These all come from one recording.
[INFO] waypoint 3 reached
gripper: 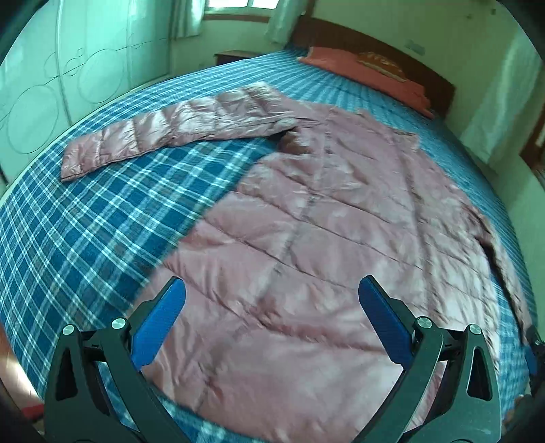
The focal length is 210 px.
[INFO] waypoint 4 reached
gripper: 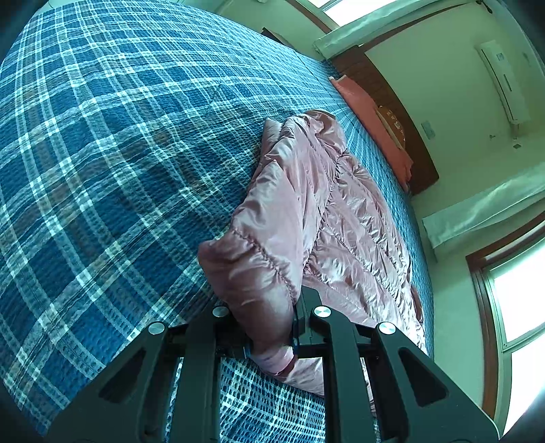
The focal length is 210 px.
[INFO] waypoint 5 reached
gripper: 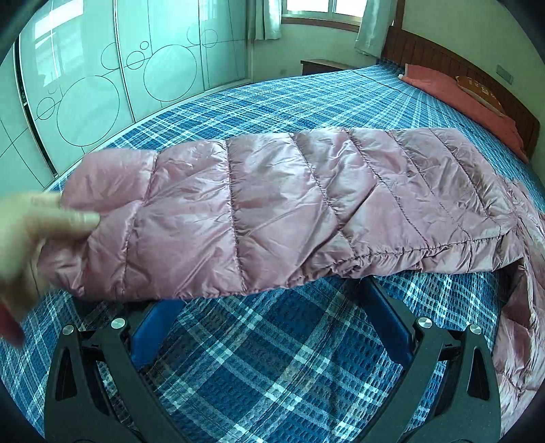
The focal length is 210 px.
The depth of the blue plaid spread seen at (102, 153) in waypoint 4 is 3.8 in.
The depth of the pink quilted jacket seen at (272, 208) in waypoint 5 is 4.1 in.
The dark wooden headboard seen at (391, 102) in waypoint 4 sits 52.7 in from the camera.
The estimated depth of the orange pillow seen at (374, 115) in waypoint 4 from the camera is 47.1 in.
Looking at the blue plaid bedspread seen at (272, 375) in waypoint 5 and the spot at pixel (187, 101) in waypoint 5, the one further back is the spot at pixel (187, 101) in waypoint 5.
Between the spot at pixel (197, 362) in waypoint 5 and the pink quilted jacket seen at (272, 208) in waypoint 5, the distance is 3.3 in.
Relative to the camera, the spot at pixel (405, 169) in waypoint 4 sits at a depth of 52.5 in.
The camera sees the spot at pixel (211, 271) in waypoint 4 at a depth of 3.5 in.
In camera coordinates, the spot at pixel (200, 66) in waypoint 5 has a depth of 52.5 in.
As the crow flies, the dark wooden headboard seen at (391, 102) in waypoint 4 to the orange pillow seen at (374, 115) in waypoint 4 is 16.2 in.
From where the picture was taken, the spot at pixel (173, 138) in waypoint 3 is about 9.7 in away.
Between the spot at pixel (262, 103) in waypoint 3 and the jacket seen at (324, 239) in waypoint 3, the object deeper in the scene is the spot at pixel (262, 103) in waypoint 3.
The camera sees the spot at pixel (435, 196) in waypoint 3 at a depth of 12.6 in.
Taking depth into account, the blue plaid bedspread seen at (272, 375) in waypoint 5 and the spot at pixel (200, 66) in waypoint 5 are 77.4 in apart.
